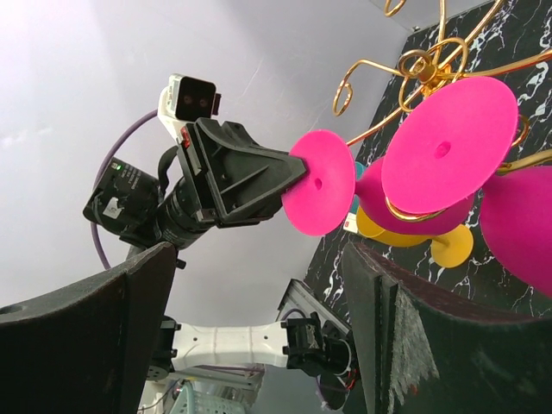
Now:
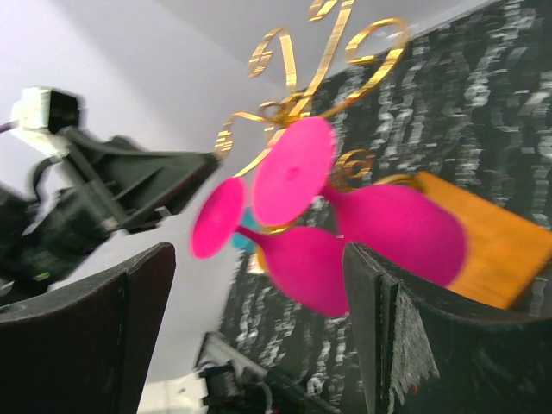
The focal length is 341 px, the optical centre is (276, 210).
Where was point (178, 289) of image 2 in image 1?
[269, 235]
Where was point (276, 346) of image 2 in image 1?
hidden
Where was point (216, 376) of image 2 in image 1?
[299, 327]
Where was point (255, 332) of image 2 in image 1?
[341, 289]
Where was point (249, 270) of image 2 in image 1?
[345, 226]
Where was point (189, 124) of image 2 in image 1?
[295, 67]
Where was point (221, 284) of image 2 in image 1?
[311, 235]
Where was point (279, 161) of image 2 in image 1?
[424, 130]
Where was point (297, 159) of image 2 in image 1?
[453, 131]
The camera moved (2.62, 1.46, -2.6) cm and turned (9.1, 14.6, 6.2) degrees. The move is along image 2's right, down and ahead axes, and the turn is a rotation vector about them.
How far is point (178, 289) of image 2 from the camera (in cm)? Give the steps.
Same point in image 1: (269, 235)
Lens distortion: small
Corrected for the turn = (269, 235) rotated by (-9.1, -14.6, -6.2) degrees = (184, 298)
Disparity in y = 298 - 289 = 9 px, too small to triangulate
Depth by eye ≈ 85.5 cm
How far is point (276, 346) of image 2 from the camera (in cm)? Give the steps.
Same point in image 1: hidden, so can't triangulate
Depth by eye ≈ 67.8 cm
